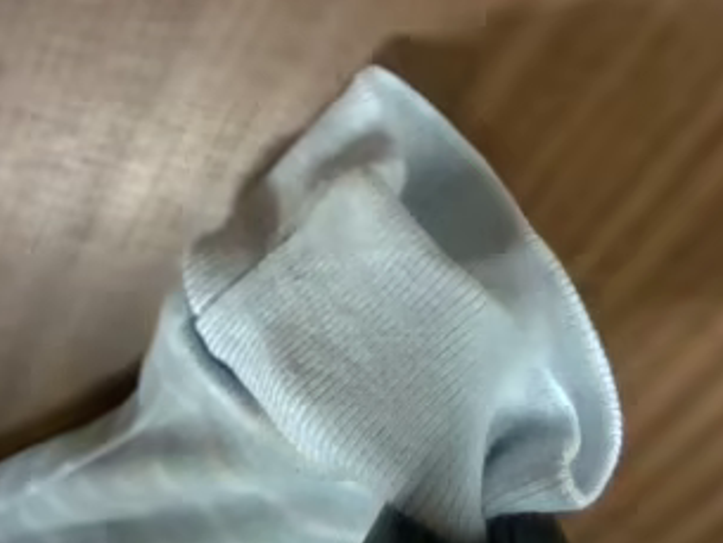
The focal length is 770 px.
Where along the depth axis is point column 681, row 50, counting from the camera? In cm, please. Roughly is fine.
9
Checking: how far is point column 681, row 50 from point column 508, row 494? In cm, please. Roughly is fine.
6
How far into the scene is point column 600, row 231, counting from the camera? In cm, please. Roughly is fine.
11
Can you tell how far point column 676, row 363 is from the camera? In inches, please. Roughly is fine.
5
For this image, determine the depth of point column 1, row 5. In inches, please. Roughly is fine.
4
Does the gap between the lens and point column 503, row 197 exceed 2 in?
yes
